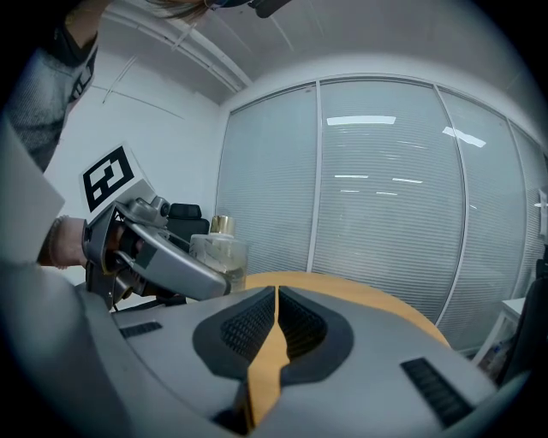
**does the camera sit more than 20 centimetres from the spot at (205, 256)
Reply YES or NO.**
NO.

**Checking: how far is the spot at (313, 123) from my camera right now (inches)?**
33.5 inches.

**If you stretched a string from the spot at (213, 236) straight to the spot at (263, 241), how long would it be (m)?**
0.959 metres.

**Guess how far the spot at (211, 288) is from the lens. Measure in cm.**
8.8 centimetres.

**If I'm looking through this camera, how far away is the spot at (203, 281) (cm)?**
8.7 centimetres.

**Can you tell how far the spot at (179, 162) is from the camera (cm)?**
112.9 centimetres.

